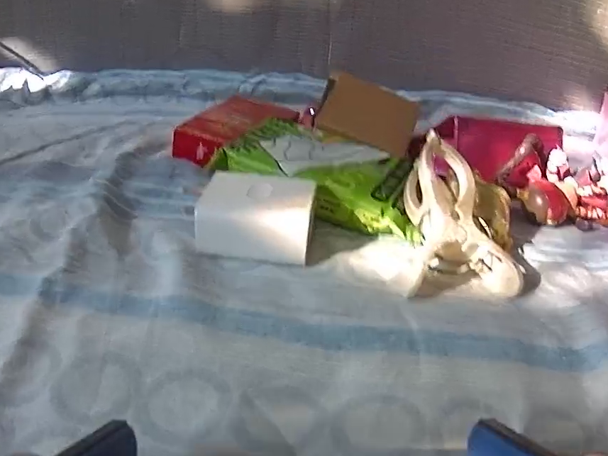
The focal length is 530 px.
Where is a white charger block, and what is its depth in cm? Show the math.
Pixel: (256, 227)
Edges: (194, 208), (311, 223)
Size in the image = √((311 - 194)² + (223 - 208)²) = 118 px
Physical size ≈ 5.6 cm
Depth = focal length · physical size / size in the image = 530 · 5.6 / 118 = 25.2 cm
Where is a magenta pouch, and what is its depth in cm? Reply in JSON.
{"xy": [503, 138], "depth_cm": 32.2}
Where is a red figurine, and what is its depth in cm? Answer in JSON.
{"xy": [560, 195], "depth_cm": 30.5}
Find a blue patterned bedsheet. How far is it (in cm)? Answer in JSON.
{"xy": [13, 276], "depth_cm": 22.3}
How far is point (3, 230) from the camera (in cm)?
24.7
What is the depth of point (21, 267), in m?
0.23
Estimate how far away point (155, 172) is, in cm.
31.4
